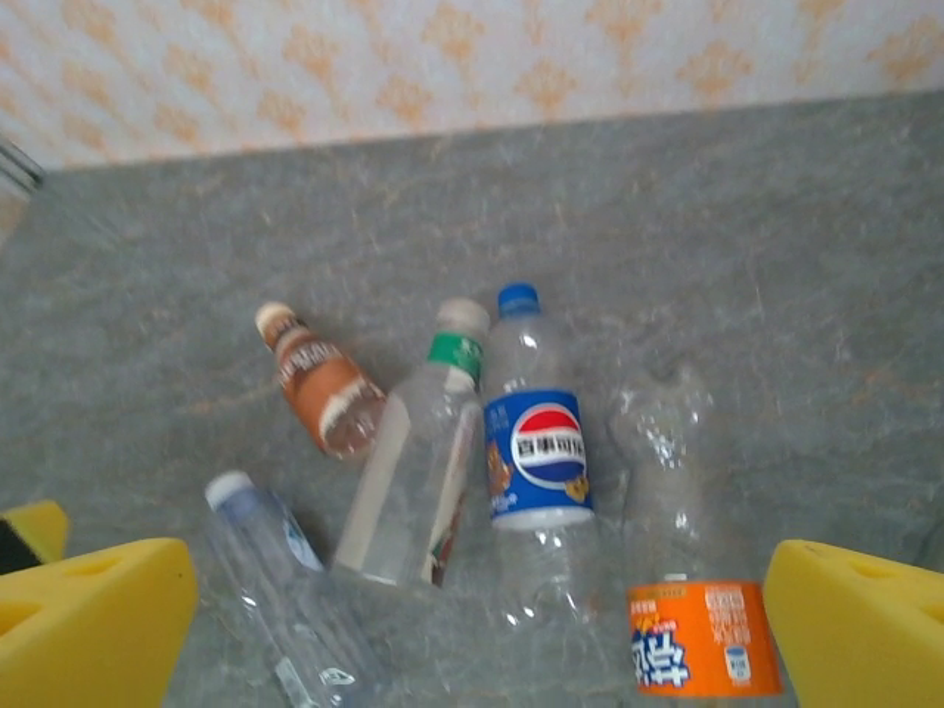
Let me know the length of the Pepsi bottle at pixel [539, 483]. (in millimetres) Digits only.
221
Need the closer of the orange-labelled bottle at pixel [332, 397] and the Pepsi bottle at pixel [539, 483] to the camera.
Pepsi bottle
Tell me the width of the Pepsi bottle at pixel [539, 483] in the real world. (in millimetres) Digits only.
59
